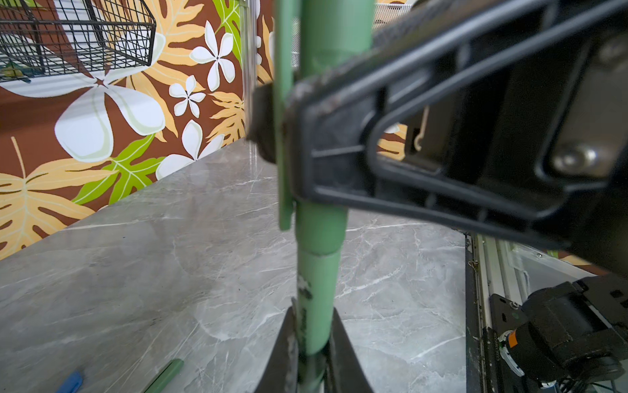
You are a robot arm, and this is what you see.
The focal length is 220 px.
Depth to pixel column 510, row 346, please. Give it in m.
I'd say 0.342m.
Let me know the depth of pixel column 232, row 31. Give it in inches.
About 23.1in from the camera.
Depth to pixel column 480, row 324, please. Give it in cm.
That's 40.2cm.
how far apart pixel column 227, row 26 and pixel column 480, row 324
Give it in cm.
~82.1cm
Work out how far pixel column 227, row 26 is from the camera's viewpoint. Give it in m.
Roughly 0.568m from the viewpoint.
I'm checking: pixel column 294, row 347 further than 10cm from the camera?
No
